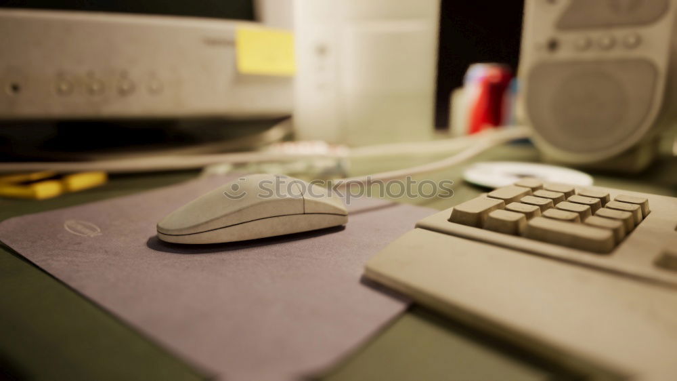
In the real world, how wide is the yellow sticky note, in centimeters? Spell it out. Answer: Six centimetres
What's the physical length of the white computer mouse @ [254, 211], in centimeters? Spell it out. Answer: Eleven centimetres
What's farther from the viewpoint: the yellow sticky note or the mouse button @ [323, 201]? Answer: The yellow sticky note
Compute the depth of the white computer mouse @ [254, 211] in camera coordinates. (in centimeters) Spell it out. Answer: Twenty-nine centimetres
